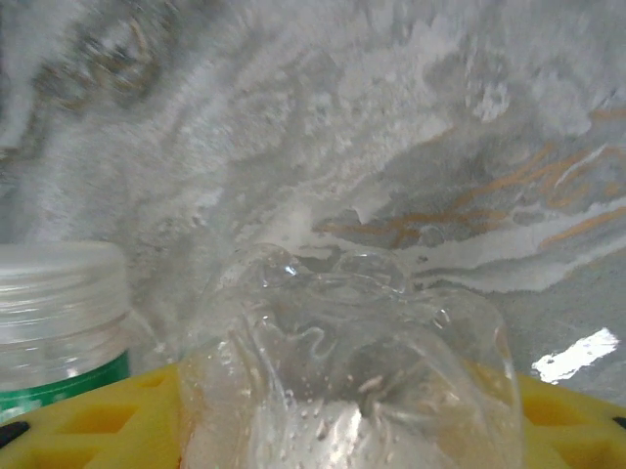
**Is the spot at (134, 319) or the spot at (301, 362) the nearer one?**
the spot at (301, 362)

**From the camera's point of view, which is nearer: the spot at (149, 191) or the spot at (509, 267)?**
the spot at (509, 267)

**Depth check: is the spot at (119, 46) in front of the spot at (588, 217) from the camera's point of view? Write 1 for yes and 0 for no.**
0

